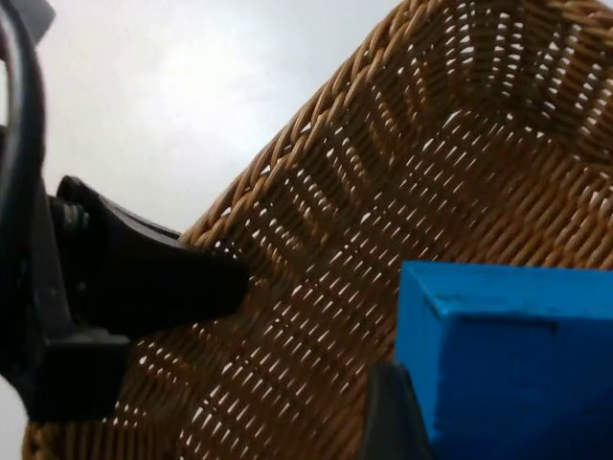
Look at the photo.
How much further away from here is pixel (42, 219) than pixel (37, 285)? 2.3 centimetres
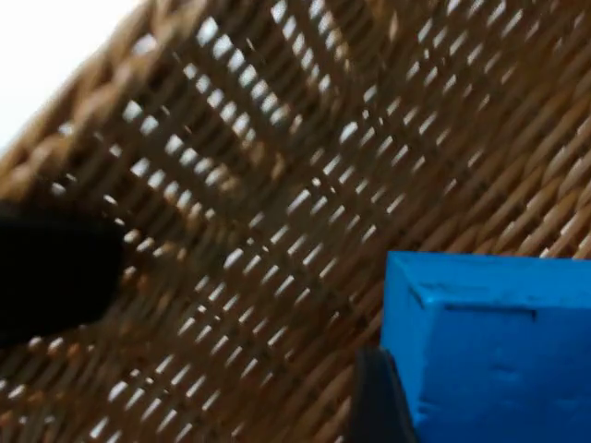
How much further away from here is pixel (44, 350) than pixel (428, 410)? 4.1 centimetres
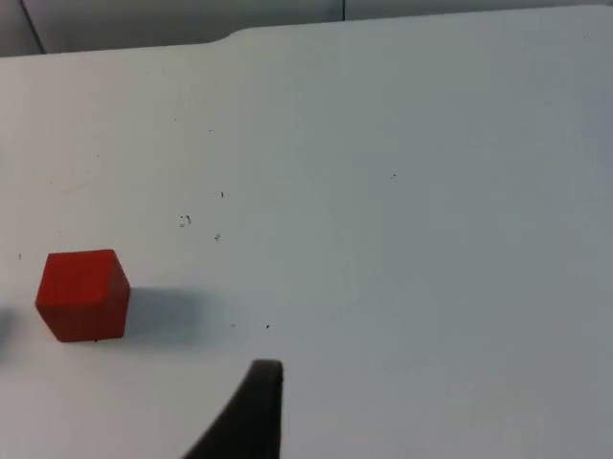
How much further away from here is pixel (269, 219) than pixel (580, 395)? 11.9 centimetres
